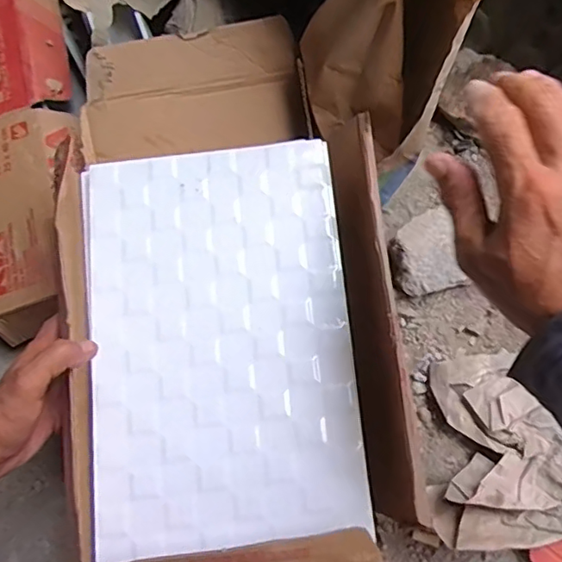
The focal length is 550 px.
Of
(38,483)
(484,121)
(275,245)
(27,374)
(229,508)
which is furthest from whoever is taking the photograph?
(38,483)

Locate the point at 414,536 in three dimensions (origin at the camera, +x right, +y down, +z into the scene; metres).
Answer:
(0.129, 0.247, 0.535)

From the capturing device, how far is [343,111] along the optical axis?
0.605 metres

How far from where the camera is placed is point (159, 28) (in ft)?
2.269

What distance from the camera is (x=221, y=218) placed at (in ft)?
1.880

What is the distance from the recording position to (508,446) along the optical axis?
512 millimetres

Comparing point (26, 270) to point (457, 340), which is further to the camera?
point (26, 270)

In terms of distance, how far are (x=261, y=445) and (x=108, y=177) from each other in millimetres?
324

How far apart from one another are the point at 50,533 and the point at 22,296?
0.264 m

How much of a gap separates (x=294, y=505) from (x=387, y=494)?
0.283 ft

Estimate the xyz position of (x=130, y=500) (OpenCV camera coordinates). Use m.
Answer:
(-0.139, 0.202, 0.514)

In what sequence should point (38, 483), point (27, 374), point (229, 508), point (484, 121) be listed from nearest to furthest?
point (484, 121), point (27, 374), point (229, 508), point (38, 483)

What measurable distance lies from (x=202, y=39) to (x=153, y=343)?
0.352m

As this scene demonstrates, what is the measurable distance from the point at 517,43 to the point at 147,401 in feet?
1.904

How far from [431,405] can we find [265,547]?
0.751 feet

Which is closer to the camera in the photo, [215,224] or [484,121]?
[484,121]

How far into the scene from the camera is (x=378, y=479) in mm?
512

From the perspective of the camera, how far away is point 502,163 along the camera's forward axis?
0.947 ft

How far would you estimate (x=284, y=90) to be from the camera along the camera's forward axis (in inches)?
25.96

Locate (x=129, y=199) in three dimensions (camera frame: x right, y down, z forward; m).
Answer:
(-0.161, -0.087, 0.590)

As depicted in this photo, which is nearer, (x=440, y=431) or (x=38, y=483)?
(x=440, y=431)

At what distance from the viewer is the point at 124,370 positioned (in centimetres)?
55.1

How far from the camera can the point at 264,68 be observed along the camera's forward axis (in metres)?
0.648
